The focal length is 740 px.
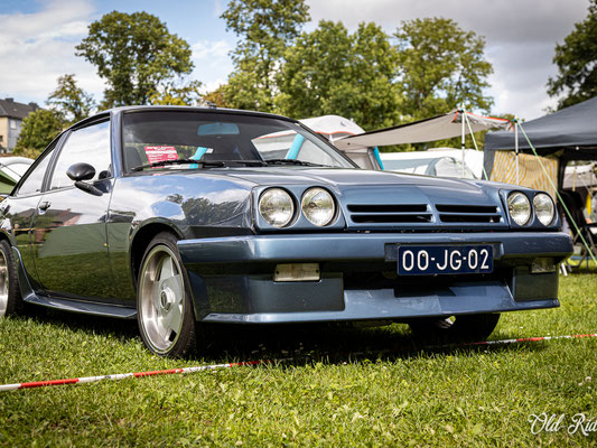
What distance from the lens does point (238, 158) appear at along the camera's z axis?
4571mm

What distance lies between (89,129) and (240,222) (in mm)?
2322

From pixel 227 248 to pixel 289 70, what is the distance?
33.6 meters

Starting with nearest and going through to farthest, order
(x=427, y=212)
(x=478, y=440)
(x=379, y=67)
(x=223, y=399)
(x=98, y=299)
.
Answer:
(x=478, y=440) → (x=223, y=399) → (x=427, y=212) → (x=98, y=299) → (x=379, y=67)

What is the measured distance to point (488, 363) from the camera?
3.74 m

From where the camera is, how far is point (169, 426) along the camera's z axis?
2635 mm

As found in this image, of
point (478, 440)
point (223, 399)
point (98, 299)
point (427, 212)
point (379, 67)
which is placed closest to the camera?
point (478, 440)

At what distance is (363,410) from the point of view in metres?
2.86

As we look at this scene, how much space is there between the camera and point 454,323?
4.84 meters

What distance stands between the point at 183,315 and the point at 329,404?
3.58 feet

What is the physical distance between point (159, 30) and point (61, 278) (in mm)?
42889

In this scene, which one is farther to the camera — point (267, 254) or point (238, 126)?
point (238, 126)

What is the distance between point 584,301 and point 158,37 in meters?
41.9

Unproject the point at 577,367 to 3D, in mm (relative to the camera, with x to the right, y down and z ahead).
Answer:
(1388, 716, 3706)

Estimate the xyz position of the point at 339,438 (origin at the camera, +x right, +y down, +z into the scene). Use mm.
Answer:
(141, 728, 2529)

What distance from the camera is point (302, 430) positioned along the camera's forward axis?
262cm

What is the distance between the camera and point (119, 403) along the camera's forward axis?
9.65 ft

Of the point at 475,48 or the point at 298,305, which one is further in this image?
the point at 475,48

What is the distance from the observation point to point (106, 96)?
1746 inches

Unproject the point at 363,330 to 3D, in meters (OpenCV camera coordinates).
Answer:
(0.45, 0.75, 5.19)

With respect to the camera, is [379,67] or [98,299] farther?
[379,67]

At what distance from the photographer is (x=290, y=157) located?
468 centimetres

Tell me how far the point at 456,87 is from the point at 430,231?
39.9 meters
